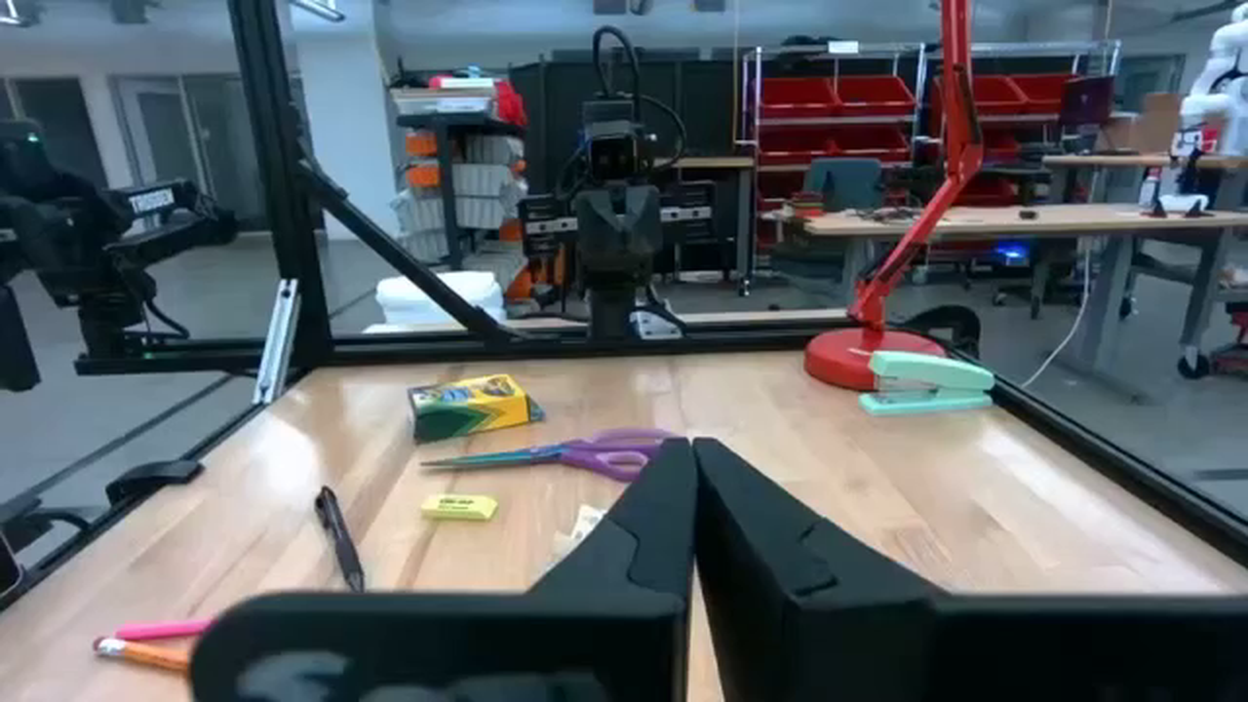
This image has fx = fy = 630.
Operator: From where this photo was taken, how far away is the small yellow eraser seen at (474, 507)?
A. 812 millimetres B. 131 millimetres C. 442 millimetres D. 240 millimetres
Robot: C.
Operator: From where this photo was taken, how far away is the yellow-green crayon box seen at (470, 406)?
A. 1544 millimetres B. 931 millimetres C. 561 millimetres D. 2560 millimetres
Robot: C.
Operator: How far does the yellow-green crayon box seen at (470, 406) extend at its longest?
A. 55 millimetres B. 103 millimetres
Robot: B.
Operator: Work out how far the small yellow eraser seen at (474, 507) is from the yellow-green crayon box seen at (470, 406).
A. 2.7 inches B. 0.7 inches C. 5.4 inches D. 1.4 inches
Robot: C.
